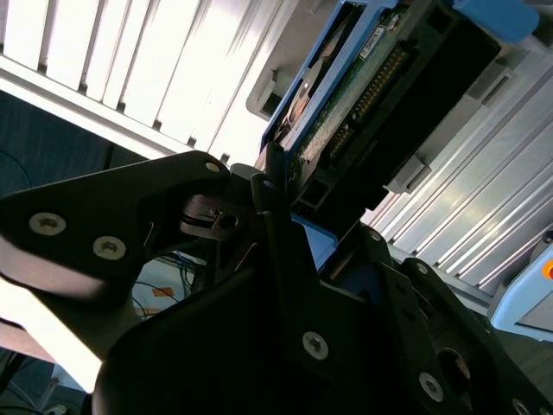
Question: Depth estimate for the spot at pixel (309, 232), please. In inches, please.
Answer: 4.9 inches.

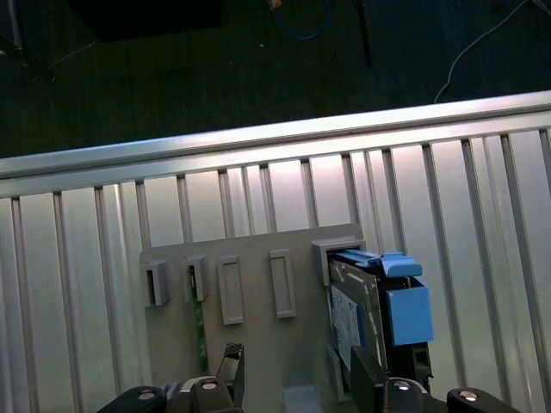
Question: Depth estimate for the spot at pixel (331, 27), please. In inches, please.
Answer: 48.1 inches.

